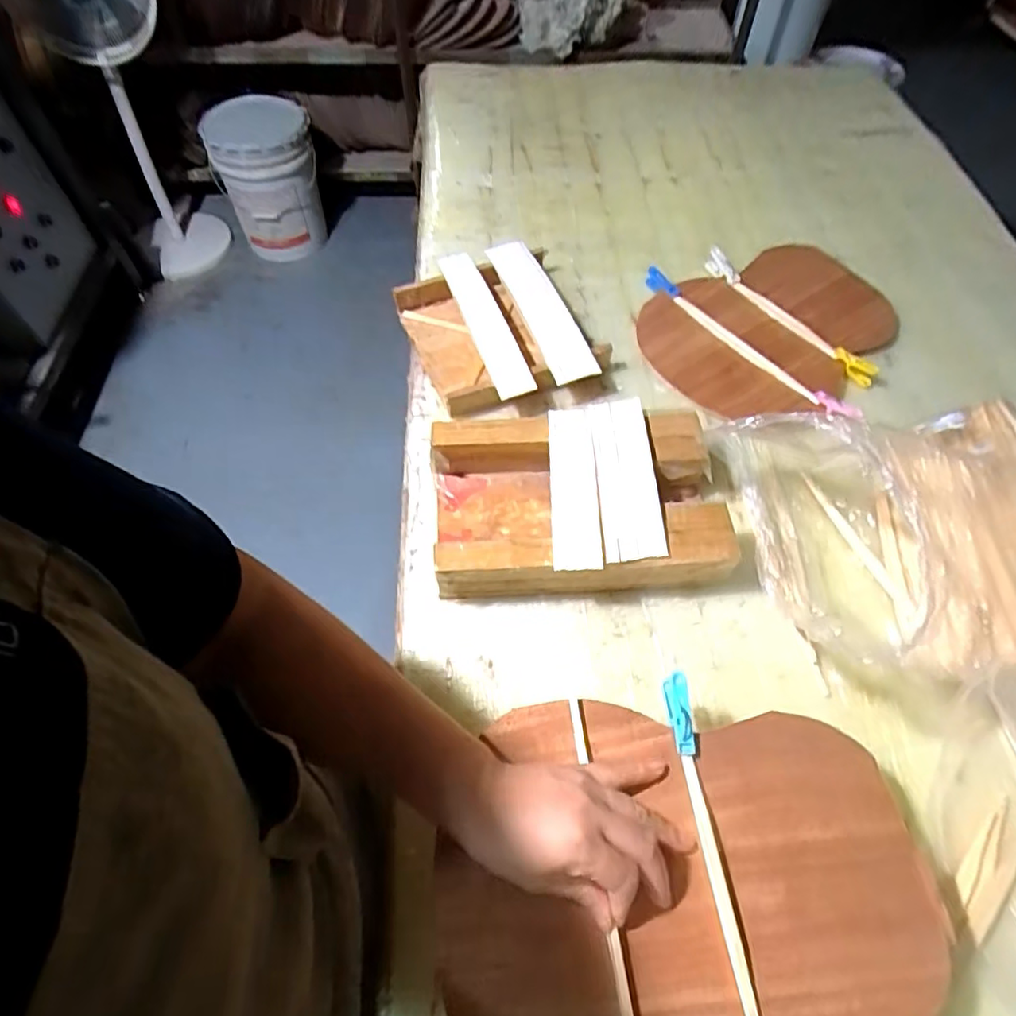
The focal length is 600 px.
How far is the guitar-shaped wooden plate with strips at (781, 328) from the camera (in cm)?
71.7
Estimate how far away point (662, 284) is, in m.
0.77
